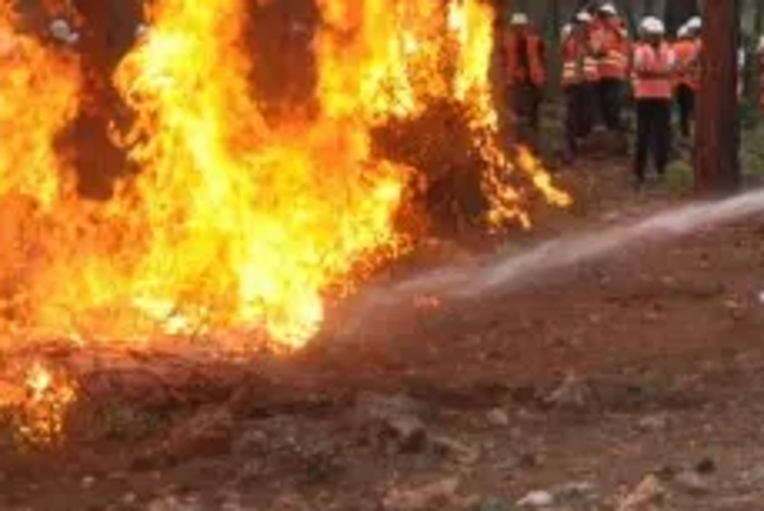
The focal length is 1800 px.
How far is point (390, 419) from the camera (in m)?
7.775
